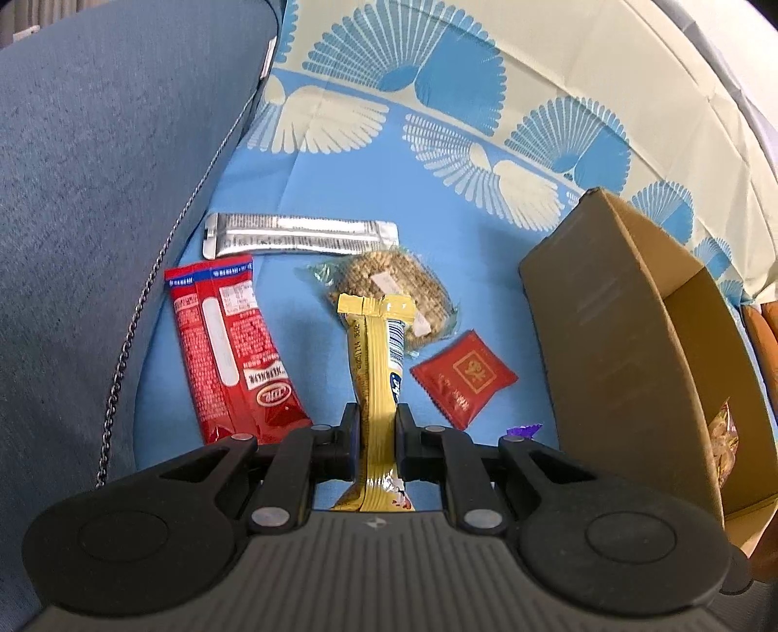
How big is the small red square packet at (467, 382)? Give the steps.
Physical span ≈ 5.2 cm
Edge pixels: (439, 352), (487, 403)
Apparent span = √((487 - 439)² + (403 - 352)²) = 70 px
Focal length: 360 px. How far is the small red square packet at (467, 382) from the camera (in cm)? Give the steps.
Depth = focal length × physical span / apparent span = 360 × 5.2 / 70 = 26.7 cm
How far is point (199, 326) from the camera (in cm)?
20.6
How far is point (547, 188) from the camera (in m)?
0.51
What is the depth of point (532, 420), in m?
0.27
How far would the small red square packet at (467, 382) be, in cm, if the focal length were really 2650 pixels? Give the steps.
Depth = focal length × physical span / apparent span = 2650 × 5.2 / 70 = 196.9 cm
